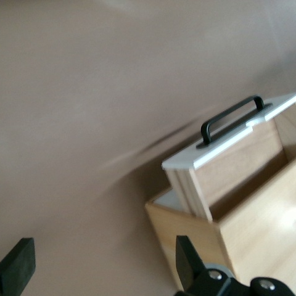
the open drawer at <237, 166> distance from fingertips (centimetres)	37
